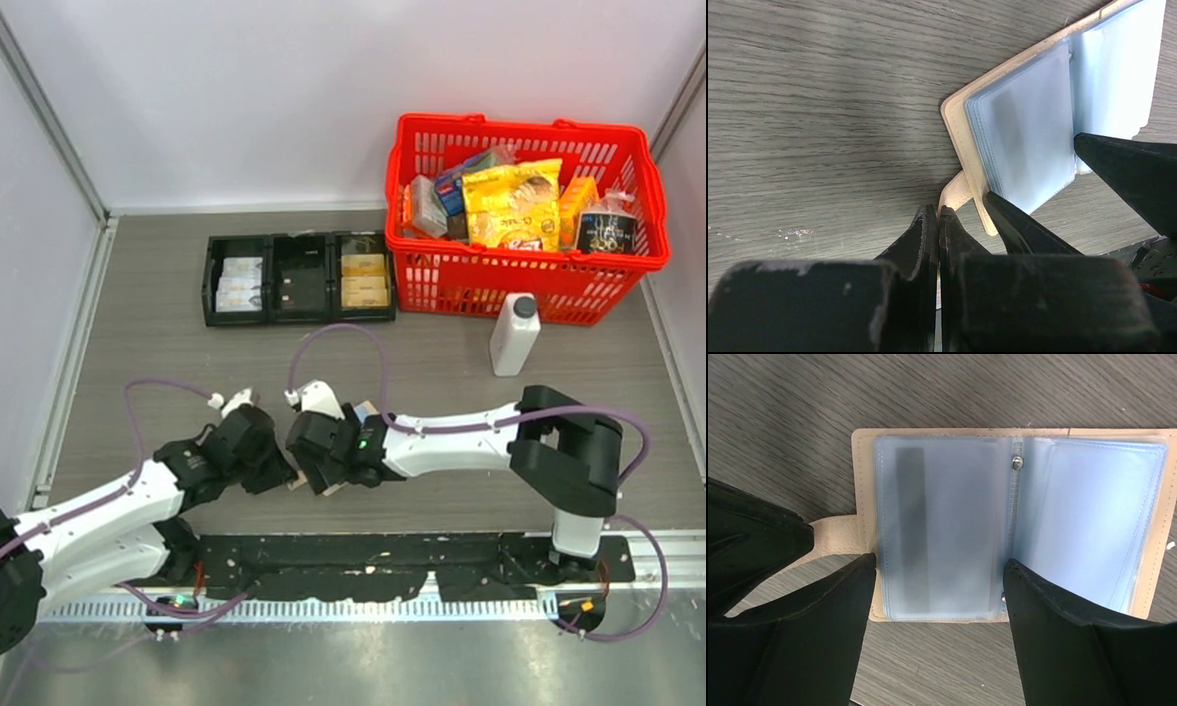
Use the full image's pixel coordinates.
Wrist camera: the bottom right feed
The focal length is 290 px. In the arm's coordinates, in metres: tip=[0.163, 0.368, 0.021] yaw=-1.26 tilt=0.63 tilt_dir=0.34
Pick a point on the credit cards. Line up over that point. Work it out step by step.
Credit cards: pixel (910, 523)
Going straight down, the gripper lands at: (938, 564)
Error right in the picture ≈ -0.014 m
Error up in the picture ≈ 0.022 m
Picture right, in the arm's axes = (cos(yaw), sin(yaw)) = (cos(-1.26), sin(-1.26)) = (0.306, -0.952)
Picture up, in the arm's axes = (-sin(yaw), cos(yaw)) = (0.952, 0.306)
Move = error right * picture right + error up * picture up = -0.014 * (0.306, -0.952) + 0.022 * (0.952, 0.306) = (0.017, 0.020) m
Target = tip + move = (0.163, 0.368) + (0.017, 0.020) = (0.180, 0.388) m
Length of the move = sqrt(0.017^2 + 0.020^2) = 0.026 m
Lined up to begin with (within 0.02 m)? 0.026 >= 0.02, so no
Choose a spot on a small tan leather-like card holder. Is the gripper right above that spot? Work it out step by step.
Small tan leather-like card holder: pixel (1074, 515)
Going straight down, the gripper lands at: (938, 564)
Error right in the picture ≈ 0.066 m
Error up in the picture ≈ 0.027 m
Picture right, in the arm's axes = (cos(yaw), sin(yaw)) = (cos(-1.26), sin(-1.26)) = (0.306, -0.952)
Picture up, in the arm's axes = (-sin(yaw), cos(yaw)) = (0.952, 0.306)
Move = error right * picture right + error up * picture up = 0.066 * (0.306, -0.952) + 0.027 * (0.952, 0.306) = (0.046, -0.055) m
Target = tip + move = (0.163, 0.368) + (0.046, -0.055) = (0.209, 0.313) m
Length of the move = sqrt(0.046^2 + (-0.055)^2) = 0.072 m
Lined up (within 0.02 m)? 0.072 >= 0.02, so no
